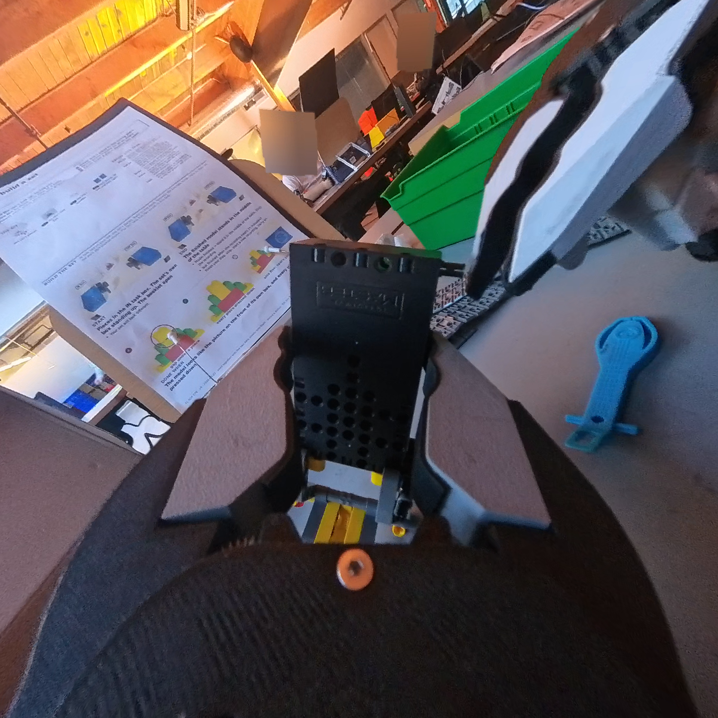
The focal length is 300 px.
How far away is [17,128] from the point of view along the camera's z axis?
11.899 ft

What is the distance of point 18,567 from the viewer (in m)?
0.323

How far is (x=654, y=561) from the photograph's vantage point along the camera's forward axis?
11.2cm

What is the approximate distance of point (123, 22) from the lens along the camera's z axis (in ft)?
12.213

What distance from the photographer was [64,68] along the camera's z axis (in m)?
3.628

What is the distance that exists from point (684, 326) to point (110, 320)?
51.4cm

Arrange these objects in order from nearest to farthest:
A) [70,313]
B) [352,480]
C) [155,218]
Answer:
[352,480], [70,313], [155,218]

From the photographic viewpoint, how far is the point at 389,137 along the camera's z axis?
6.441 ft

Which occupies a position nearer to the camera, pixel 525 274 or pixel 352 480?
pixel 525 274

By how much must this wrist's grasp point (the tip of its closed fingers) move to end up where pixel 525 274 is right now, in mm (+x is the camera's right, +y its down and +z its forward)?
(55, -13, -53)

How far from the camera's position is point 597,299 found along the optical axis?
0.676 feet

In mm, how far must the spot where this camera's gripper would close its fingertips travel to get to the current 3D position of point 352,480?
132

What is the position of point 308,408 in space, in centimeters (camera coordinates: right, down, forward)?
(-2.2, 2.2, 13.4)

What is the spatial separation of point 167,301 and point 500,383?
39.0cm

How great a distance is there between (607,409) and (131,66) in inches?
252.09

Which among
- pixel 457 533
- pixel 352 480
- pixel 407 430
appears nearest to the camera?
pixel 457 533

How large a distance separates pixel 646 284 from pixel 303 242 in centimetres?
21.8

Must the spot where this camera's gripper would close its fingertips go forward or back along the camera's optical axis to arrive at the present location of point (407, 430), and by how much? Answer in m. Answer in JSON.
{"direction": "back", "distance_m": 0.023}

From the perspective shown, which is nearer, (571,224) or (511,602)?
(511,602)

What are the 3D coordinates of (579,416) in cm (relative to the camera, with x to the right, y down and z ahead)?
(11.3, 3.0, 15.4)

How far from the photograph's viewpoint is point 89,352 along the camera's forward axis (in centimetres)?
35.3

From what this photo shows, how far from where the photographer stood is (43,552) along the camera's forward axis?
33.4 cm

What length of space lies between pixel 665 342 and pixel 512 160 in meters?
0.127

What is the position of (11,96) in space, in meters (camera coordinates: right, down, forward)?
(-3.911, -2.951, 3.389)

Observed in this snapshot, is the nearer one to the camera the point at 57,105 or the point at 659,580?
the point at 659,580

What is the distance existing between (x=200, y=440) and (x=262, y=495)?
24 millimetres

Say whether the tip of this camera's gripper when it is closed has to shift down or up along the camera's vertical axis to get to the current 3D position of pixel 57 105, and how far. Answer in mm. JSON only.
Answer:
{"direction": "up", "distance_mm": 3168}
